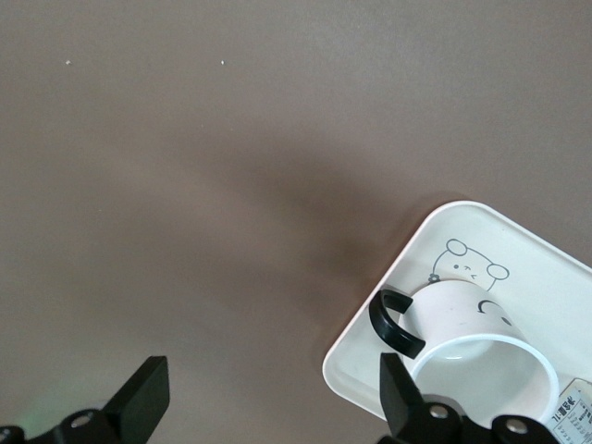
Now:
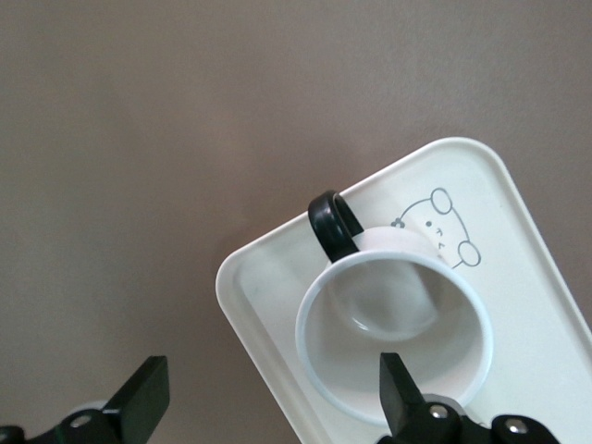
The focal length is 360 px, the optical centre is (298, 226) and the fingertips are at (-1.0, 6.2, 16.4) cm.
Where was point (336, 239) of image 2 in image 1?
[404, 341]
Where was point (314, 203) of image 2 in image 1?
[373, 317]
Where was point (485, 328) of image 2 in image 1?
[539, 358]
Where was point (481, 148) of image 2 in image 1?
[466, 203]
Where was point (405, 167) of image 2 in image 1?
[418, 239]
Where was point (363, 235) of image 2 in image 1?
[415, 306]
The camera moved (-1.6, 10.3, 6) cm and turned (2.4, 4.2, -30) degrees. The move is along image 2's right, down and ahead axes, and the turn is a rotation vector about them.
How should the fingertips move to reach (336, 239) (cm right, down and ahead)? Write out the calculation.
In image 1: (404, 341)
Lens distortion: small
Corrected for the turn = (404, 341) rotated by (-2.4, -4.2, 30) degrees = (303, 387)
Parallax in y = 387 − 239 = 148 px
Pixels from centre = 387 − 226 = 161 px
Depth = (focal length × move down − pixels from centre × move ahead) / parallax = (360 × 10.3 − 161 × 6) / 148 = (3708 − 966) / 148 = 2742 / 148 = 18.5 cm
Right of the camera = (x − centre x) × depth / focal length = (336 − 298) × 18.5 / 360 = 2.0 cm
Down from the camera = (y − centre y) × depth / focal length = (239 − 226) × 18.5 / 360 = 0.7 cm
Offset = (right, down, depth) − fingertips = (2.0, 0.7, 18.5) − (-1.0, 6.2, 16.4) = (3.0, -5.5, 2.1) cm
Would closing now pinch that exact spot? no
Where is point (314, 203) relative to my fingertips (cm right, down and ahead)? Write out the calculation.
In image 1: (373, 317)
Lens distortion: small
Corrected for the turn = (373, 317) rotated by (-2.4, -4.2, 30) degrees = (288, 351)
Parallax in y = 351 − 203 = 148 px
Pixels from centre = 351 − 226 = 125 px
Depth = (focal length × move down − pixels from centre × move ahead) / parallax = (360 × 10.3 − 125 × 6) / 148 = (3708 − 750) / 148 = 2958 / 148 = 20.0 cm
Right of the camera = (x − centre x) × depth / focal length = (314 − 298) × 20.0 / 360 = 0.9 cm
Down from the camera = (y − centre y) × depth / focal length = (203 − 226) × 20.0 / 360 = -1.3 cm
Offset = (right, down, depth) − fingertips = (0.9, -1.3, 20.0) − (-1.0, 6.2, 16.4) = (1.9, -7.5, 3.6) cm
Would closing now pinch that exact spot? no
